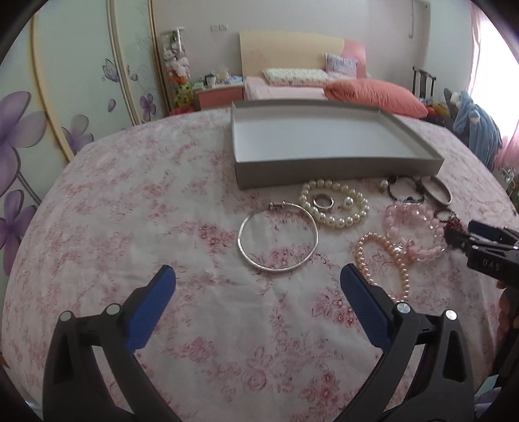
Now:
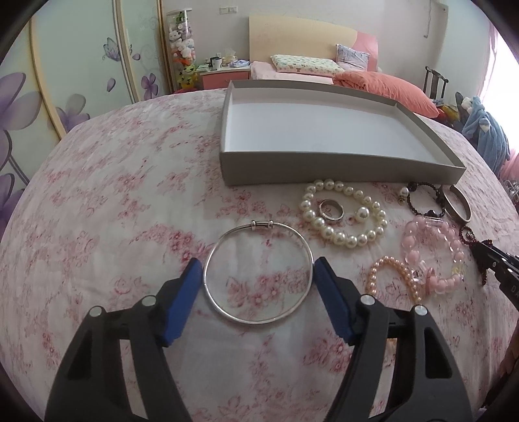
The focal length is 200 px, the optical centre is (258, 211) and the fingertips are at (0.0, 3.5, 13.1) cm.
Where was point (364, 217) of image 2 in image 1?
[349, 205]
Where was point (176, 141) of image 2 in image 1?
[192, 156]
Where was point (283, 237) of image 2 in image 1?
[287, 223]
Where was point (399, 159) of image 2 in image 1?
[382, 158]
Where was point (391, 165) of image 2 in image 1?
[374, 163]
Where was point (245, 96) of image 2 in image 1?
[247, 116]
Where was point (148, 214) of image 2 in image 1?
[177, 214]
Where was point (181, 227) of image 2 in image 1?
[207, 221]
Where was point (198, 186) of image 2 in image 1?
[217, 190]
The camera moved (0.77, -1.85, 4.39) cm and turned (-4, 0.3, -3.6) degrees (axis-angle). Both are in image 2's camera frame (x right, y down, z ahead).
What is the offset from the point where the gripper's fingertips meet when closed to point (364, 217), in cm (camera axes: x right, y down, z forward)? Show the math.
Same point in image 1: (349, 205)
Lens distortion: too large to triangulate
Depth ≈ 14.1 cm
Right of the camera ≈ 8.2 cm
Down from the camera ≈ 0.5 cm
Offset = (right, down, depth) − fingertips = (8.2, 0.5, 14.1) − (0.0, 3.5, 13.1) = (8.2, -3.0, 1.0) cm
Is that point where the fingertips would close? no
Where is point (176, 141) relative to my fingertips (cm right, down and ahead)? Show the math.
Same point in image 1: (192, 156)
Lens distortion: too large to triangulate
Depth ≈ 21.2 cm
Right of the camera ≈ -9.7 cm
Down from the camera ≈ -8.3 cm
Offset = (right, down, depth) − fingertips = (-9.7, -8.3, 21.2) − (0.0, 3.5, 13.1) = (-9.7, -11.8, 8.1) cm
Is that point where the fingertips would close? no
